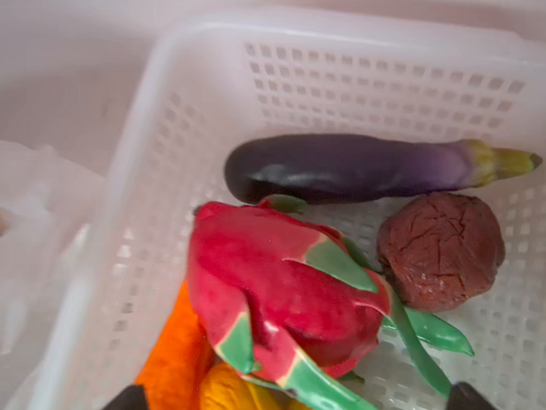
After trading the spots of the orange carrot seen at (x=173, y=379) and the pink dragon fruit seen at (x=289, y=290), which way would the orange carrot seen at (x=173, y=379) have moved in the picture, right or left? Right
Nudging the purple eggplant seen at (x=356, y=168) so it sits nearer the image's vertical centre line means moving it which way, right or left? Left
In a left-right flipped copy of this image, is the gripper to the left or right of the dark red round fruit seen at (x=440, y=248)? Right
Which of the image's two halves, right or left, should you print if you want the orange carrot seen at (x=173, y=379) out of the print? Right
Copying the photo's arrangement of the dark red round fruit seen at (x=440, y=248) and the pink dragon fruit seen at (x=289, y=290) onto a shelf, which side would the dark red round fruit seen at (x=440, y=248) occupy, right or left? Right
